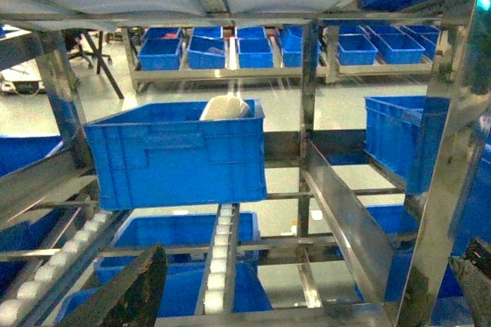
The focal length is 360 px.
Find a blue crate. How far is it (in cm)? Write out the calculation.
Position in the image: (172, 156)
Edge pixels: (94, 159), (264, 148)
Size in pixels = √((264 − 94)² + (159 − 148)²) = 170 px
Actual size ≈ 30.3 cm
Depth = focal length × actual size ÷ size in pixels = 360 × 30.3 ÷ 170 = 64.2 cm
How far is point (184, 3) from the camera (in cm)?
54.3
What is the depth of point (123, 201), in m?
0.655
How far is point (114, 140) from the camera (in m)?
0.614
